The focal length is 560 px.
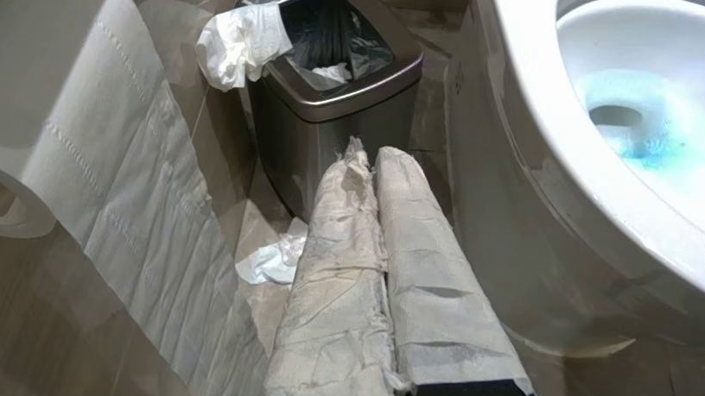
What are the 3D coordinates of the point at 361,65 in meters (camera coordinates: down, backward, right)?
(-0.179, -0.754, 0.009)

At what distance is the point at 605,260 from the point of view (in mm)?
424

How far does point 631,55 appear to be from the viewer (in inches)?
26.25

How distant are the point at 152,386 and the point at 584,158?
1.463ft

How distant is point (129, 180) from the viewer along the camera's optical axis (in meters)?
0.252

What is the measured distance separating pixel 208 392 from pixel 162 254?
0.175 metres

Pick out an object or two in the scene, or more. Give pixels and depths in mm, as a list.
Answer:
- toilet roll (41, 80): 195 mm

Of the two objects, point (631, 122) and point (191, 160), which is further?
point (631, 122)

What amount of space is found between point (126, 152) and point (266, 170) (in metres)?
0.609

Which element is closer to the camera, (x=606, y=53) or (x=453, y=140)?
(x=606, y=53)

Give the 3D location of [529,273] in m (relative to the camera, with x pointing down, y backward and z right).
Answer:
(0.097, -0.731, 0.222)

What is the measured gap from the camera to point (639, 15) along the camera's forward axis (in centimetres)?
63.7

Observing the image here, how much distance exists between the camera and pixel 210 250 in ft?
1.236

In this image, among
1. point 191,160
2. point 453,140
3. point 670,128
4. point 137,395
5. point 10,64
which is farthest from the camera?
point 453,140

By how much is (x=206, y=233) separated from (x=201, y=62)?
311mm

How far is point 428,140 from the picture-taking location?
98.7 cm

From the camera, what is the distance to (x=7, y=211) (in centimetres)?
21.0

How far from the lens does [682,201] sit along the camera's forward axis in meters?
0.598
